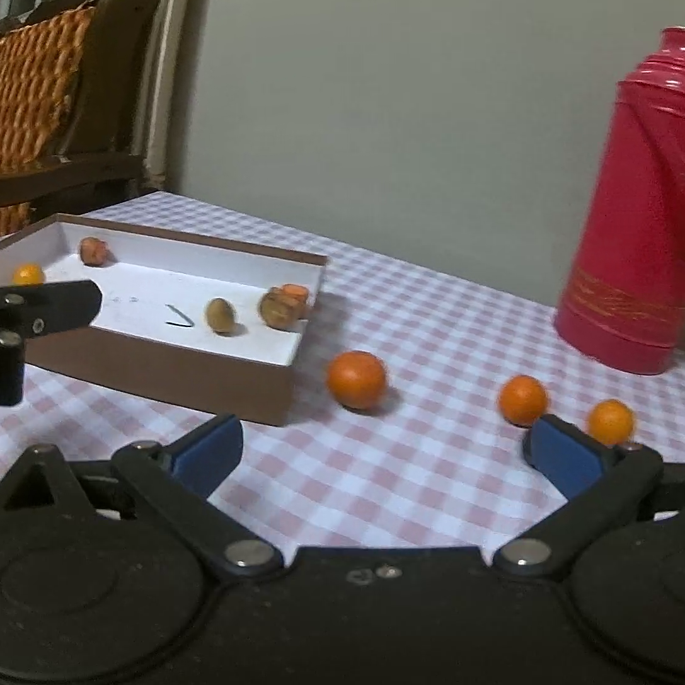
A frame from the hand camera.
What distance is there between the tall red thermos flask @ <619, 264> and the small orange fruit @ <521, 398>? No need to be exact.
8 inches.
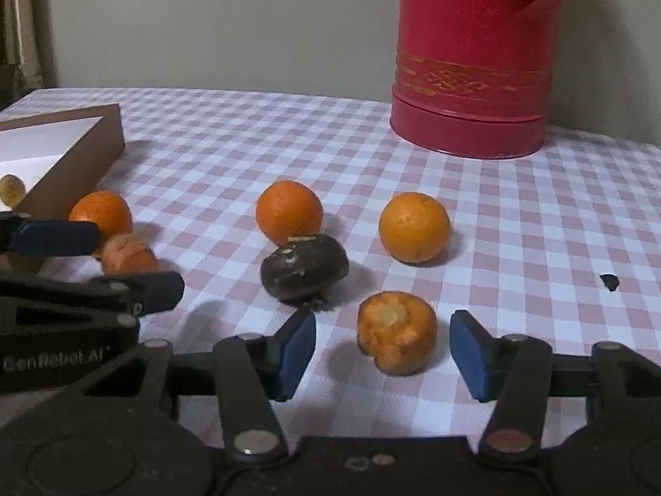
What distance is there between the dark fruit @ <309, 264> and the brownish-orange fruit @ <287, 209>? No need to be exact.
2 inches.
